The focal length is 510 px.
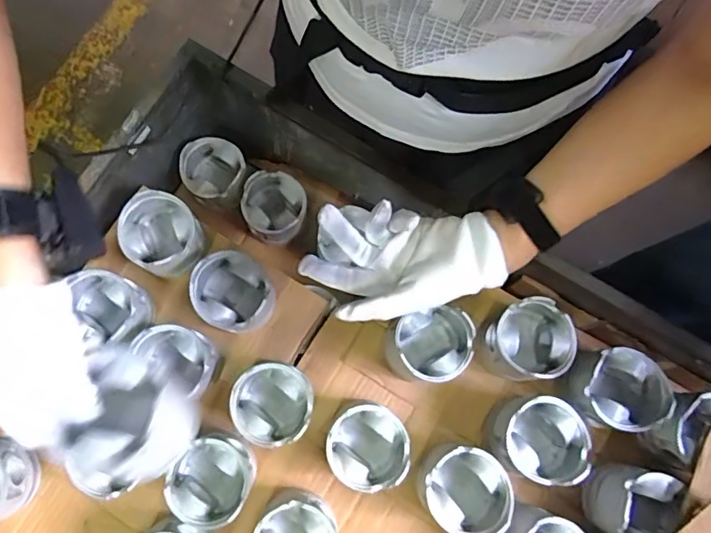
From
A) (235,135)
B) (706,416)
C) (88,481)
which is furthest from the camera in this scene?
(235,135)

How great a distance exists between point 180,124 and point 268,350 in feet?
1.095

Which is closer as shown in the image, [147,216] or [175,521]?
[175,521]

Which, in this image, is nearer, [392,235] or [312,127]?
[392,235]

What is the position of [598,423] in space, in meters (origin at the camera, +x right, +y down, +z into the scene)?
(0.278, 0.181, 0.611)

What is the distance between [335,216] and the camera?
1.499 feet

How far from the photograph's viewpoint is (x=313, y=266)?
48.9 centimetres

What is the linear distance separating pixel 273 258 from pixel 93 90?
0.935 metres

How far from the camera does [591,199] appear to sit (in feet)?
1.352

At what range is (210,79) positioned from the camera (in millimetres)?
647

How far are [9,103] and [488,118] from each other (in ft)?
1.215

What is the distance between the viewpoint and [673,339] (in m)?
0.675

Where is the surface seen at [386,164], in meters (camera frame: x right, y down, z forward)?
(0.036, -0.123, 0.618)

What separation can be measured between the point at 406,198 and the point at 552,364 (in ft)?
0.876

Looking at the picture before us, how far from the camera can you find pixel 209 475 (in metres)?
0.599

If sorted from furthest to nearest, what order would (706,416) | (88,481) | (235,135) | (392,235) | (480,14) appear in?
(235,135)
(706,416)
(88,481)
(392,235)
(480,14)

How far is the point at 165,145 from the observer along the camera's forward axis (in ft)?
2.285

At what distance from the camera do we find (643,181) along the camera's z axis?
0.406 metres

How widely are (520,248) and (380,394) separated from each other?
0.299 metres

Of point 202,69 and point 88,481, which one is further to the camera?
point 202,69

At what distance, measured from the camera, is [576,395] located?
61.6 cm

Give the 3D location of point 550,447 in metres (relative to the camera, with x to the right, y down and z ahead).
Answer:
(0.228, 0.212, 0.620)

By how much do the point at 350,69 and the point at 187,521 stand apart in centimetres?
49.3
